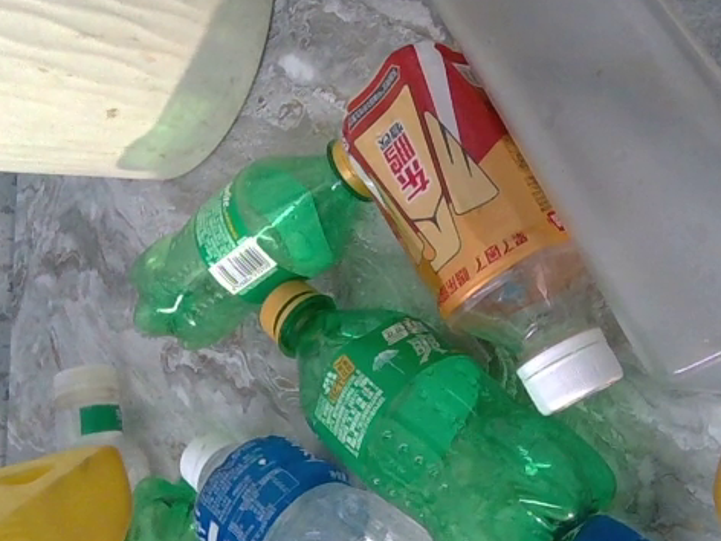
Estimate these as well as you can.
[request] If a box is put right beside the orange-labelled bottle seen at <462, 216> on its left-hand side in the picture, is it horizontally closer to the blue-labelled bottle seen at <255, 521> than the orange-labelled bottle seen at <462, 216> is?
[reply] Yes
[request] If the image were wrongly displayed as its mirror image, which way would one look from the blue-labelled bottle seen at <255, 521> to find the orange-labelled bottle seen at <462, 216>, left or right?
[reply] Left
